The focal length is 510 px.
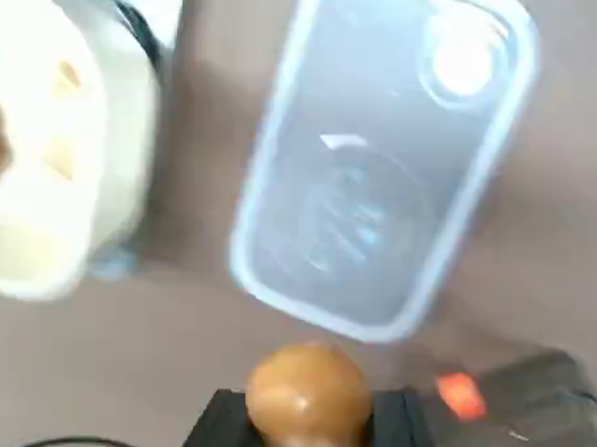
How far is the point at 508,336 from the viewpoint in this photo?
271mm

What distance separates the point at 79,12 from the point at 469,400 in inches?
9.79

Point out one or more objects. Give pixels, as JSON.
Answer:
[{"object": "clear rectangular lid", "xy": [379, 140]}]

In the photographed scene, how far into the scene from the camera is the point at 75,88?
9.60 inches

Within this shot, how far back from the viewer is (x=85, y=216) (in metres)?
0.199

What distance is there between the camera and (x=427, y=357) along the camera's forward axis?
11.30 inches

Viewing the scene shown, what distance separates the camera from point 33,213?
27.0 centimetres

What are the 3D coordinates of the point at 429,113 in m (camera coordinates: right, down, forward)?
(0.064, -0.054, 0.246)

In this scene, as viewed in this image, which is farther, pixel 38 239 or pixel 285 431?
pixel 38 239

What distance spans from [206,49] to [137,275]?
5.52 inches

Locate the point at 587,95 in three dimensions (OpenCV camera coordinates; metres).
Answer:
(0.134, -0.060, 0.227)

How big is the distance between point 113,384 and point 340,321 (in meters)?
0.168

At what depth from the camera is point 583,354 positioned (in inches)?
10.36

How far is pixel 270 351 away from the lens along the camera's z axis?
31.1 cm

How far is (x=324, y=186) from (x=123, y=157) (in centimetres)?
10.4

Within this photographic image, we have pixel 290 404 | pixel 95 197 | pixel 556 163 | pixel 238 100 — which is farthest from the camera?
pixel 238 100

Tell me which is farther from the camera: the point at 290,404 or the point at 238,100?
the point at 238,100

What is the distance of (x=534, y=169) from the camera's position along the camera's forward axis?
0.242 m
